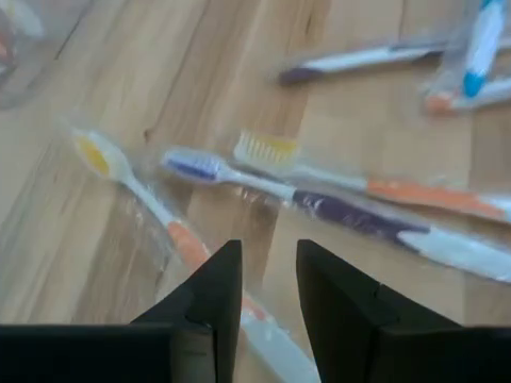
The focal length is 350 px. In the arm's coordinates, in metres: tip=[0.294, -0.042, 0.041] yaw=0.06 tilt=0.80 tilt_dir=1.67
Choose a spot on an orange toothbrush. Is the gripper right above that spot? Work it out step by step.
Orange toothbrush: pixel (188, 247)
Where the gripper would land: (270, 284)
Error right in the image ≈ -0.037 m
Error up in the image ≈ 0.016 m
Image right, in the arm's axes = (cos(yaw), sin(yaw)) = (cos(0.06), sin(0.06)) = (0.998, 0.060)
Image up, in the arm's axes = (-sin(yaw), cos(yaw)) = (-0.060, 0.998)
Move = error right · image right + error up · image up = -0.037 · (0.998, 0.060) + 0.016 · (-0.060, 0.998) = (-0.038, 0.014) m
Goal = tip + move = (0.294, -0.042) + (-0.038, 0.014) = (0.256, -0.028) m
Length of the move = √((-0.038)² + 0.014²) = 0.040 m
Lined up (within 0.02 m)? 0.040 ≥ 0.02, so no
